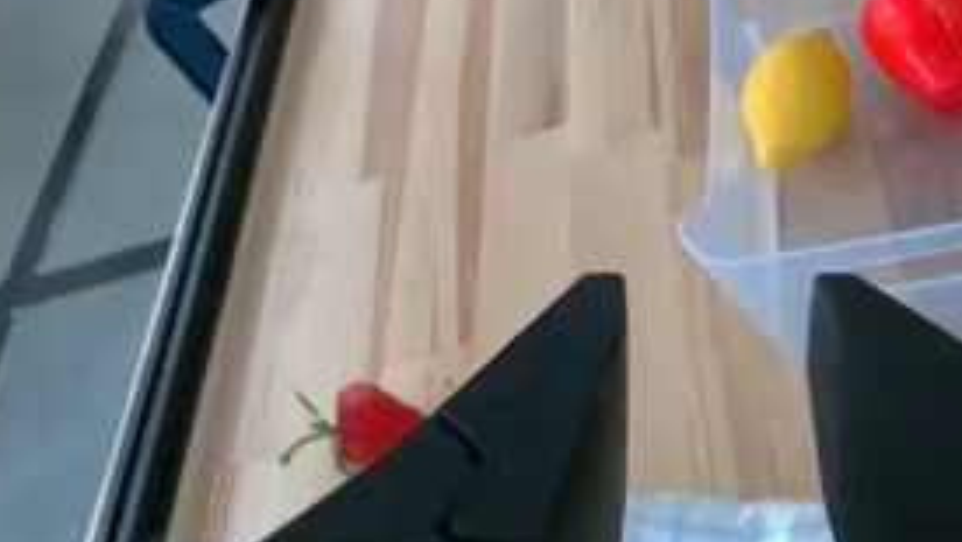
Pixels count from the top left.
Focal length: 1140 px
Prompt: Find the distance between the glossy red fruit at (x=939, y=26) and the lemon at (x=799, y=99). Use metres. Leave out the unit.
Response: 0.064

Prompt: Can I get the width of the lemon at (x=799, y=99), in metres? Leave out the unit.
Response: 0.048

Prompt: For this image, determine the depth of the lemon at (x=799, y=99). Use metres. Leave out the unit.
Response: 0.468

